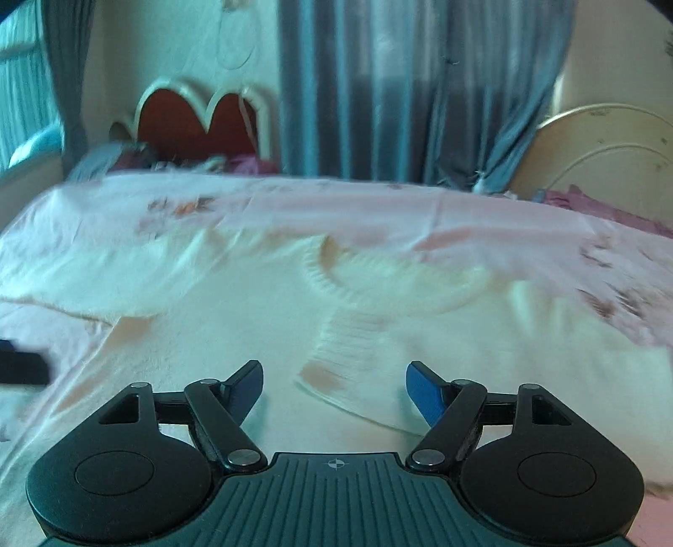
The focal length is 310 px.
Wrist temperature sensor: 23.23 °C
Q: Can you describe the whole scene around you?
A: I am in a bedroom, facing a bed with a pale pink patterned sheet and a cream garment spread over it. Behind it are blue-grey curtains, a red headboard with a cream scalloped edge on the left, and a rounded cream headboard on the right. My dark gripper is in the foreground.
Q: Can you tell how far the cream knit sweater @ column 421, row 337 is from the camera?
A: about 21.1 cm
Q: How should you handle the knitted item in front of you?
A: Grip it gently, without stretching the knit.
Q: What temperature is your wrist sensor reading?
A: 23.23 °C
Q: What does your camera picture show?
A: It shows my two black gripper fingers in front of a cream knit sweater laid out on a bed, with curtains and headboards behind.
